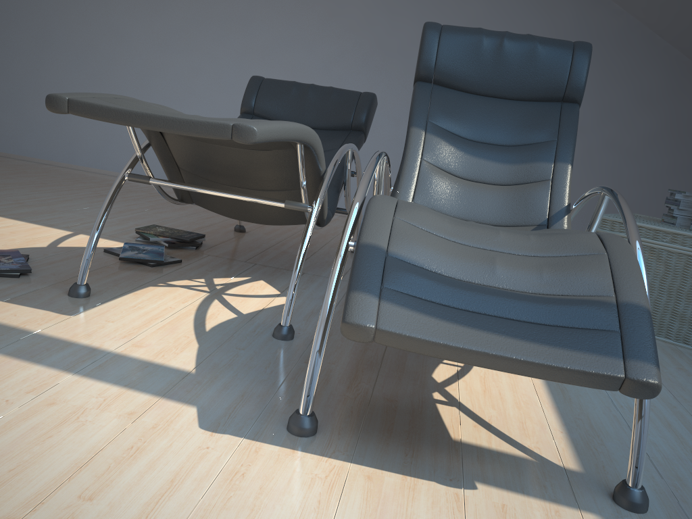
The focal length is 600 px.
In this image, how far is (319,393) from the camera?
5.43 ft

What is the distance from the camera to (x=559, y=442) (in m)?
1.58

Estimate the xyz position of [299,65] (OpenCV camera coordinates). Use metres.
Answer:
(-0.40, -1.65, 5.09)

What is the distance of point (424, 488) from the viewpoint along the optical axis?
4.19 ft

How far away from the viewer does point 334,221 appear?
16.0 ft

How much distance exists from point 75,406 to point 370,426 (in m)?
0.70

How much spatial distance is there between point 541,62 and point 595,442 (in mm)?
1641

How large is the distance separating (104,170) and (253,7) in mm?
2012

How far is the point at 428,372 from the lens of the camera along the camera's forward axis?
194cm

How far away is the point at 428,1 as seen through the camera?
4832 mm

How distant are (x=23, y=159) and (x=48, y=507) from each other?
17.9 ft

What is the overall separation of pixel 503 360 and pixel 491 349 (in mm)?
30

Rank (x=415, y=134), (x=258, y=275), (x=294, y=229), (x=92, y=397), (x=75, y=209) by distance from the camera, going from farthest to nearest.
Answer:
(x=294, y=229) → (x=75, y=209) → (x=258, y=275) → (x=415, y=134) → (x=92, y=397)

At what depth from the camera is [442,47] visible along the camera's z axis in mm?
2609

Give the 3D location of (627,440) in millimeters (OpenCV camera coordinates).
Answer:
(780, 503, 1660)

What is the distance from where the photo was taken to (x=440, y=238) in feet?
4.99

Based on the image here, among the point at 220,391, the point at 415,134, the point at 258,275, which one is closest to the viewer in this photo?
the point at 220,391

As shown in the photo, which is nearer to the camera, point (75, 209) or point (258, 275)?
point (258, 275)

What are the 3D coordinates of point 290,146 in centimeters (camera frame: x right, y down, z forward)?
(-20, -41, 216)

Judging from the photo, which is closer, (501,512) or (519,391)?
(501,512)

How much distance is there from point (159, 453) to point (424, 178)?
4.97 feet

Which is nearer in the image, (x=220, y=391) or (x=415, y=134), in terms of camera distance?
(x=220, y=391)

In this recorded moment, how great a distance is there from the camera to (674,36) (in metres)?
4.43
